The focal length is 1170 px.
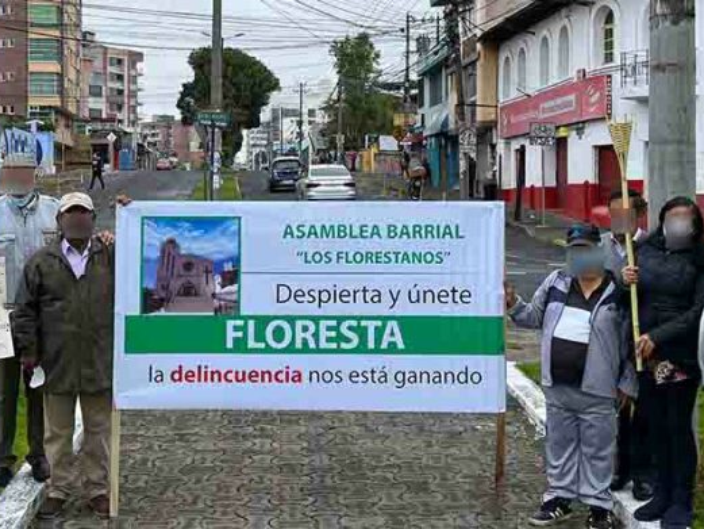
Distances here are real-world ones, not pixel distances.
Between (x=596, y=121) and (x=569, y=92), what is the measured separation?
2576 mm

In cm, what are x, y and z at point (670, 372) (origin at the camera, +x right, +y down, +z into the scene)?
(175, 59, 643)

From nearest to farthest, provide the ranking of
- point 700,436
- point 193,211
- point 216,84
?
point 193,211 < point 700,436 < point 216,84

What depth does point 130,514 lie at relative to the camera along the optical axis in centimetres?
702

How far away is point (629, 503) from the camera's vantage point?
7.04m

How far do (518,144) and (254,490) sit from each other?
37.3 m

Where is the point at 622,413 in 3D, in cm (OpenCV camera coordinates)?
(170, 93, 737)

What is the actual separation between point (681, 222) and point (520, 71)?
38197mm

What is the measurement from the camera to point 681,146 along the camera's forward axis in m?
7.80

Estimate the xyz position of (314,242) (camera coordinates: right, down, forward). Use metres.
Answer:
(-0.22, -0.13, 6.86)

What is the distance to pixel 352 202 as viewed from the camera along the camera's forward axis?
687 cm

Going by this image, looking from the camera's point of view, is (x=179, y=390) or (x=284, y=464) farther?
(x=284, y=464)

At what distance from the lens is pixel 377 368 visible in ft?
22.7

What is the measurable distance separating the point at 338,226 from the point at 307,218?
0.19 metres

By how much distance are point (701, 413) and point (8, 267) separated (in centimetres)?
520

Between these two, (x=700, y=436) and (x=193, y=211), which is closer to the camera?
(x=193, y=211)

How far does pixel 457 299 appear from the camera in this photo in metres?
6.93

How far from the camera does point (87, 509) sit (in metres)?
7.12

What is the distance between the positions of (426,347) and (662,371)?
136 cm

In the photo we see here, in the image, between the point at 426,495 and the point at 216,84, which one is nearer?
the point at 426,495

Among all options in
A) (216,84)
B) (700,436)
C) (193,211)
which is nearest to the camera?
(193,211)

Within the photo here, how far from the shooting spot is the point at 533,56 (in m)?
41.6

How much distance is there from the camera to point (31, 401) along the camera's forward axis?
7.40 metres
